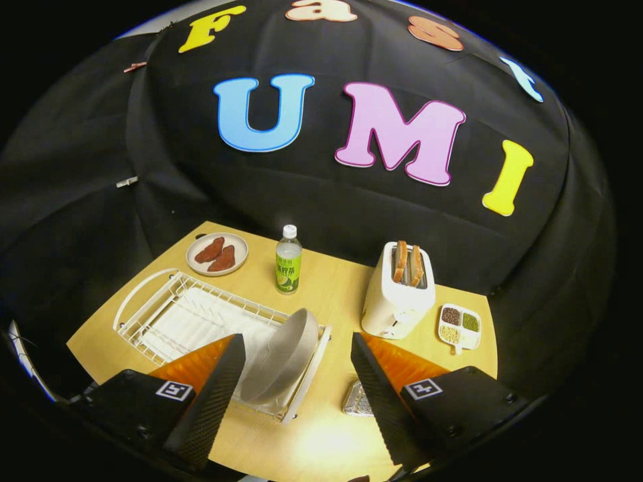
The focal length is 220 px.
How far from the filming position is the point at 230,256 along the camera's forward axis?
0.625m

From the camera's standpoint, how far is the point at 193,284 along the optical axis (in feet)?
1.677

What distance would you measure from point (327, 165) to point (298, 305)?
0.463m

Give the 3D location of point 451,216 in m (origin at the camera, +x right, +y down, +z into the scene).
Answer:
(0.428, -0.095, 0.625)

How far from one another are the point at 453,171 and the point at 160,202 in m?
1.180

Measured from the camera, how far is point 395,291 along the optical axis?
397 millimetres

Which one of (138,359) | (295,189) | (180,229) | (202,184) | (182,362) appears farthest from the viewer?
(180,229)

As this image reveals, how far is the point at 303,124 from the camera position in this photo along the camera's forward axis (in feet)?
1.839

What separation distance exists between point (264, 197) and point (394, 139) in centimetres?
48.0

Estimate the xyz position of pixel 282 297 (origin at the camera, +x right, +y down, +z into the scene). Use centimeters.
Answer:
(-9.9, 16.7, 54.0)

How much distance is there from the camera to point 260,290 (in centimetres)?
55.2

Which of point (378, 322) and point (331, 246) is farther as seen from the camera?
point (331, 246)

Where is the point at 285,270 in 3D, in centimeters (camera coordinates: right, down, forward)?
(-8.2, 7.9, 49.8)

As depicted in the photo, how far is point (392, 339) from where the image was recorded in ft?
1.479

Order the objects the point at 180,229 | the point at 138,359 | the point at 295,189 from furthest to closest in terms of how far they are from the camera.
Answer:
the point at 180,229, the point at 295,189, the point at 138,359

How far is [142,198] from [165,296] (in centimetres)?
63.3

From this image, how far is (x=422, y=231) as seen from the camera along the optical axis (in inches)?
26.82

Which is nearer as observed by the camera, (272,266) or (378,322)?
(378,322)

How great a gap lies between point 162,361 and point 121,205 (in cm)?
80.2

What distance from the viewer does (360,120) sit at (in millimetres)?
521

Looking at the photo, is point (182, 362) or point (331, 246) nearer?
point (182, 362)

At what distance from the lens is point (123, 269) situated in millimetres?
731

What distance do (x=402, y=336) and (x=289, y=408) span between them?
0.975ft
